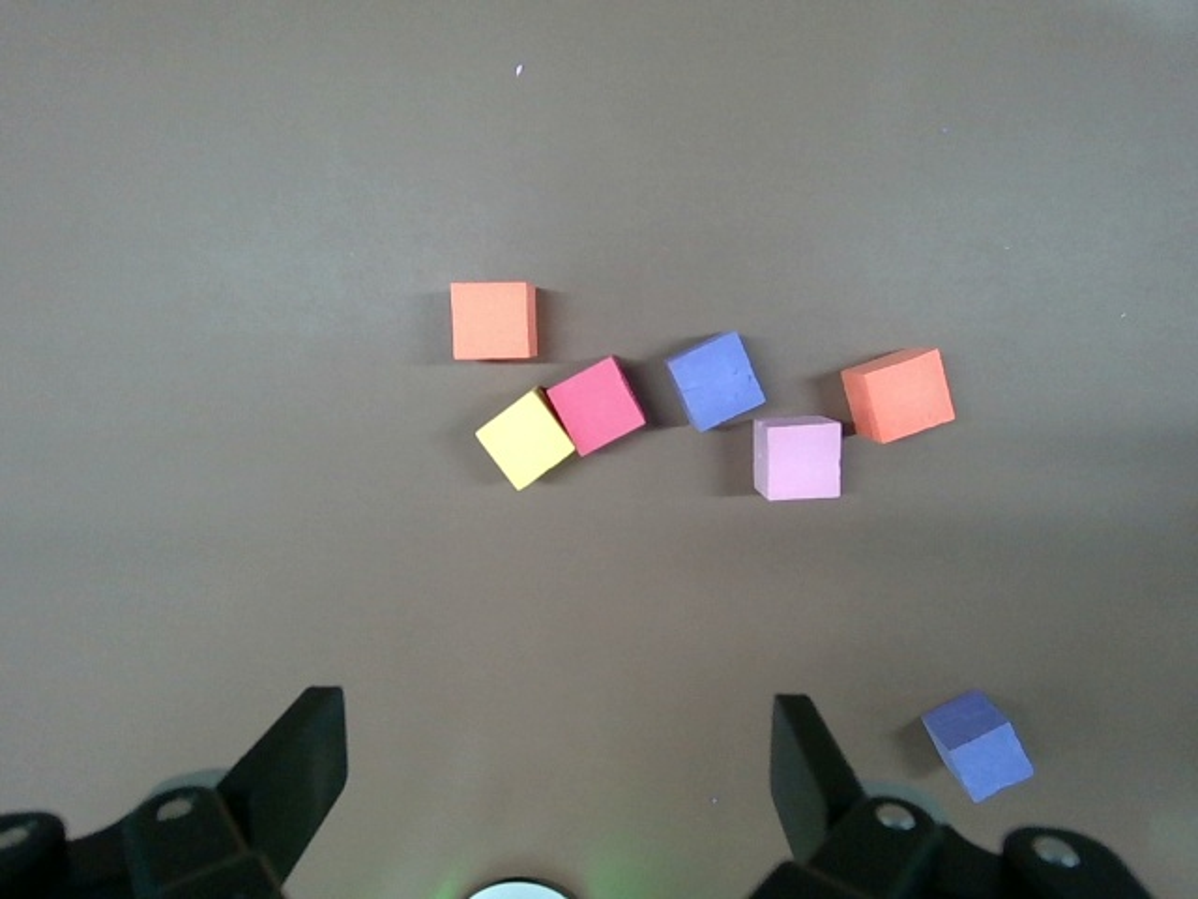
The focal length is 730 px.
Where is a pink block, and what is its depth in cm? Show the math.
Pixel: (596, 407)
Opposite edges: (562, 425), (630, 389)
Span in the image = sqrt((630 - 562)^2 + (425 - 389)^2) = 77 px
Actual span: about 6.2 cm
Depth = focal length * actual span / span in the image = 730 * 6.2 / 77 = 58.8 cm
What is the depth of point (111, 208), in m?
0.614
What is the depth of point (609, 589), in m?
0.670
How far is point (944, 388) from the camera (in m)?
0.579
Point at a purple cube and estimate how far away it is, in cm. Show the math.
Pixel: (796, 450)
Opposite edges: (798, 418), (798, 499)
Span in the image = 499 - 418 = 81 px
Actual span: about 6.6 cm
Depth = focal length * actual span / span in the image = 730 * 6.6 / 81 = 59.5 cm
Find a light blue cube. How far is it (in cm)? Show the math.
Pixel: (976, 740)
Opposite edges: (945, 762), (1012, 727)
Span in the image = sqrt((1012 - 945)^2 + (762 - 727)^2) = 76 px
Actual span: about 6.5 cm
Depth = focal length * actual span / span in the image = 730 * 6.5 / 76 = 62.4 cm
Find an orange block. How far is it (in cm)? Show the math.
Pixel: (895, 392)
Opposite edges: (850, 408), (946, 383)
Span in the image = sqrt((946 - 850)^2 + (408 - 383)^2) = 99 px
Actual span: about 7.7 cm
Depth = focal length * actual span / span in the image = 730 * 7.7 / 99 = 56.8 cm
